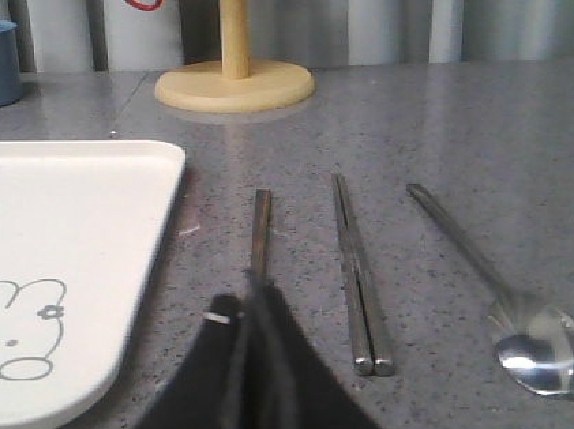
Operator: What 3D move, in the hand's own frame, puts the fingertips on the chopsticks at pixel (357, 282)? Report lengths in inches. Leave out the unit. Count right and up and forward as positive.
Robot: +2.0, -3.6, +6.8
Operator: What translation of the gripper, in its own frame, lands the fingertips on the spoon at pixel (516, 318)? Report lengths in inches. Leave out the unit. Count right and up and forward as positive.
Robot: +4.4, -3.5, +5.6
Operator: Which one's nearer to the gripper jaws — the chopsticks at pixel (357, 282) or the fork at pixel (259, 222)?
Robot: chopsticks
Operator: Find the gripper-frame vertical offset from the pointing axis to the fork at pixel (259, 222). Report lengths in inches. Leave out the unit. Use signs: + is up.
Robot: -3.6
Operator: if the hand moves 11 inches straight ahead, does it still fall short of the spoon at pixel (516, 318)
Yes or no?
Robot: No
